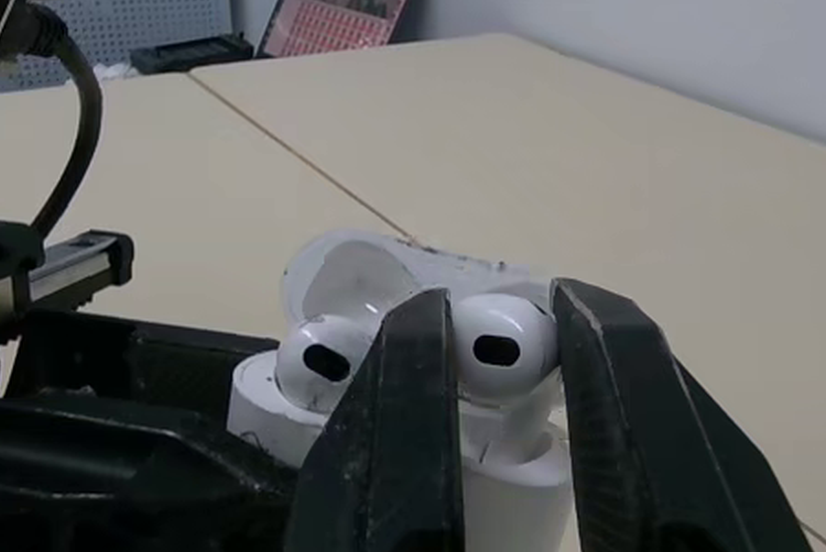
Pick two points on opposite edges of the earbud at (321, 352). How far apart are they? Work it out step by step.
Real span ≈ 1.4 cm
Opposite edges: (292, 402), (343, 317)
Span in the image = √((343 − 292)² + (402 − 317)²) = 99 px
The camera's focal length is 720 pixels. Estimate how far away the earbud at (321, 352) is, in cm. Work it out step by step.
Distance from the camera = focal length × real span / span in the image = 720 × 1.4 / 99 = 10.2 cm
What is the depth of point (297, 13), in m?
1.040
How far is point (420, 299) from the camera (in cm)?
9.0
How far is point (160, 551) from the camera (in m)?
0.091
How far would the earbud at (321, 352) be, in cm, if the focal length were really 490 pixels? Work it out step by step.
Distance from the camera = focal length × real span / span in the image = 490 × 1.4 / 99 = 6.9 cm
